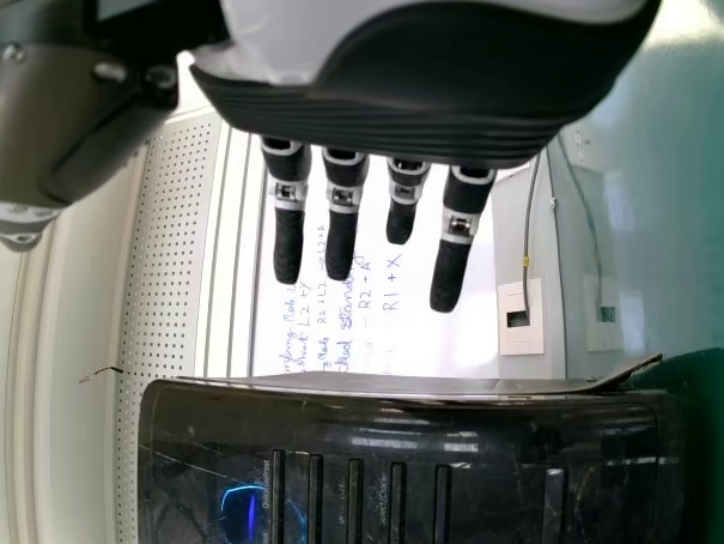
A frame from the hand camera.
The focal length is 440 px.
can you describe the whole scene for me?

a robot hand with black and silver fingers hangs down from the top of the view, above a shiny black object with slots and a glowing blue light. behind it there's a white surface with blue handwriting on it, turned sideways. a panel full of small holes stands to the left, and there are pale plates with dark openings on the right.

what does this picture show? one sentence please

it shows a robot hand's fingers pointing down over a glossy black object, with a white surface covered in blue handwriting behind them.

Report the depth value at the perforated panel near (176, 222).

1049 mm.

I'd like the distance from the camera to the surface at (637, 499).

129 mm.

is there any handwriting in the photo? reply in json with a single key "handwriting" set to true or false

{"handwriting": true}

